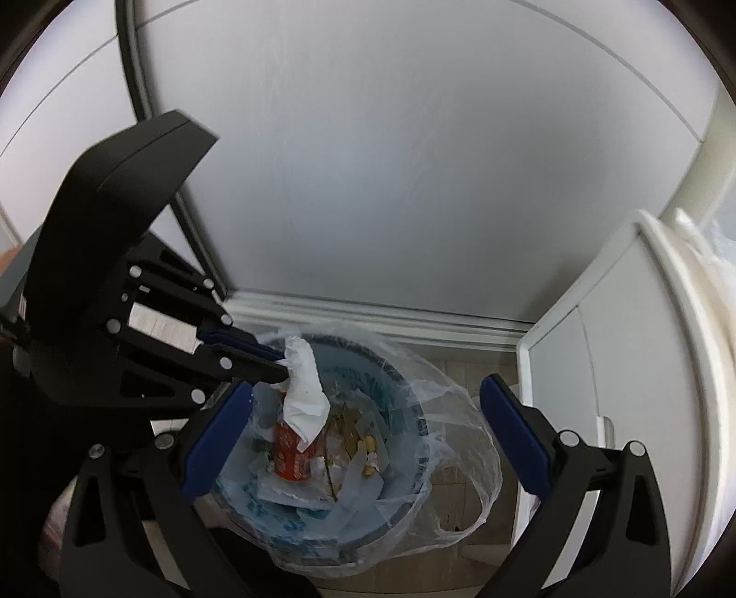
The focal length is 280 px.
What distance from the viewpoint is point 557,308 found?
0.285m

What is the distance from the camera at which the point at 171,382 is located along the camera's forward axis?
91mm

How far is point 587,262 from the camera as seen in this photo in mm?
406

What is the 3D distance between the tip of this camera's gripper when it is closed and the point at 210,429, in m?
0.076

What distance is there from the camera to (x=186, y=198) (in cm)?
37.9

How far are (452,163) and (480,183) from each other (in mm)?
50

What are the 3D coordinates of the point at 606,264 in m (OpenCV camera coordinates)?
(0.237, -0.040, 0.199)

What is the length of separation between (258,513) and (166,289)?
0.868 ft

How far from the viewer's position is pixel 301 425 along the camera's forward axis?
0.157m

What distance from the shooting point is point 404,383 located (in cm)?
27.3

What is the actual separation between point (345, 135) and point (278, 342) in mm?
252

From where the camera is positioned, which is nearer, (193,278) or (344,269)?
(193,278)

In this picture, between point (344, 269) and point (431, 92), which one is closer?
point (431, 92)

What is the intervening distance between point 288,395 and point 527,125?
0.363 metres

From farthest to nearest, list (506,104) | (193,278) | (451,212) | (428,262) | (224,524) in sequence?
(428,262) > (451,212) > (506,104) > (224,524) > (193,278)

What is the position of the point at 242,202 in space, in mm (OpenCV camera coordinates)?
(-189, -160, 388)

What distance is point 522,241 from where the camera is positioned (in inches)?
15.61

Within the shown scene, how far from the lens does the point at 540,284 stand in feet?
1.566

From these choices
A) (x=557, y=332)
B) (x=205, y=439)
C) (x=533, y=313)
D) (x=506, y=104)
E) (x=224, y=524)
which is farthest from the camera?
(x=533, y=313)

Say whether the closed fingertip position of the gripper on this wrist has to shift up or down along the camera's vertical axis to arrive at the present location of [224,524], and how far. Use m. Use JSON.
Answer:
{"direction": "down", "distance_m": 0.167}

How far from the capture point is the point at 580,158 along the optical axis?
0.251 metres

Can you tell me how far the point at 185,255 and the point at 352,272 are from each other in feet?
1.078

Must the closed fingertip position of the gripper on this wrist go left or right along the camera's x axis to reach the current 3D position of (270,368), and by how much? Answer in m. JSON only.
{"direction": "left", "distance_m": 0.054}

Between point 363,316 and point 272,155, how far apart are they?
0.361m

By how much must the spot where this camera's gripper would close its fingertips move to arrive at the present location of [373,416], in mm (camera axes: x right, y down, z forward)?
(10, 110, 226)

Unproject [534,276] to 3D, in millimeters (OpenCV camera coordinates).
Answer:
(318, -55, 460)

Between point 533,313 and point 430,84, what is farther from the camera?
point 533,313
